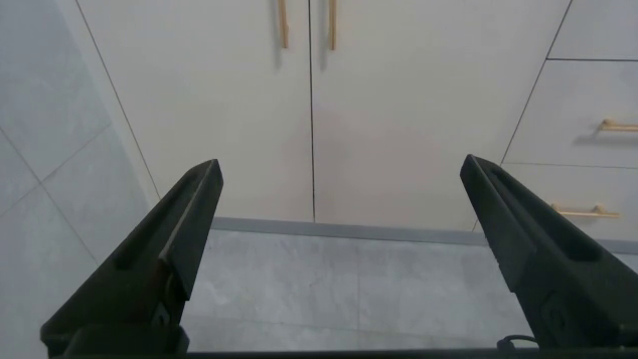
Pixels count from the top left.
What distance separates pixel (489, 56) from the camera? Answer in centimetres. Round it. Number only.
57
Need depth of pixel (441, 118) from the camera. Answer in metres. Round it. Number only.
0.66
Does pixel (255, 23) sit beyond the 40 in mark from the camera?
no
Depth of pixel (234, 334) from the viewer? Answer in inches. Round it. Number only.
30
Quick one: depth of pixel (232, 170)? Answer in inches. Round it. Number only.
31
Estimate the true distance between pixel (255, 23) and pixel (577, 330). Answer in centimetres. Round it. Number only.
60
